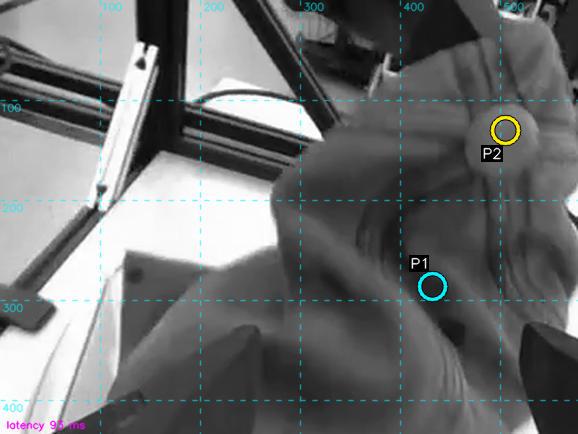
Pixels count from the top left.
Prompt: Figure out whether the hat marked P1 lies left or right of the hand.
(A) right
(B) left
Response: A

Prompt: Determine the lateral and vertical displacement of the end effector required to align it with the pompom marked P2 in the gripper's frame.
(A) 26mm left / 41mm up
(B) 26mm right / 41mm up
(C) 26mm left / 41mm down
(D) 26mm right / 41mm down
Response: B

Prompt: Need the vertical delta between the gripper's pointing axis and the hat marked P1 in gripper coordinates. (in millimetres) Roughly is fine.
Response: 6mm up

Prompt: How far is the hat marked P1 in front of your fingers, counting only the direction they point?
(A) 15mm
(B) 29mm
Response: A

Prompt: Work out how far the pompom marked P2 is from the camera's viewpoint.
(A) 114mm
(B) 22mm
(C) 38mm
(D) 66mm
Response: A

